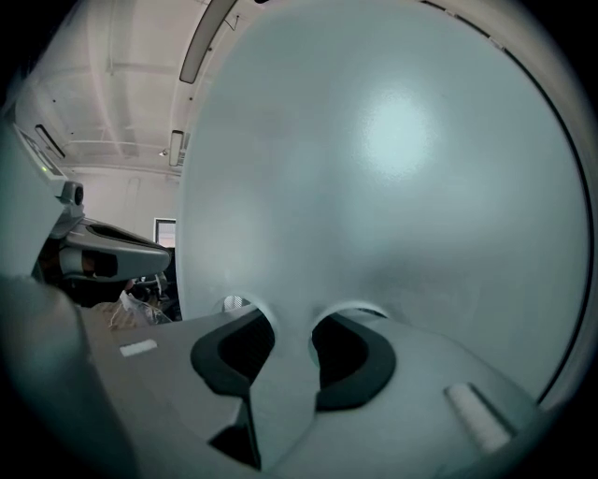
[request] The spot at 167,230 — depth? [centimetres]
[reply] 261.7
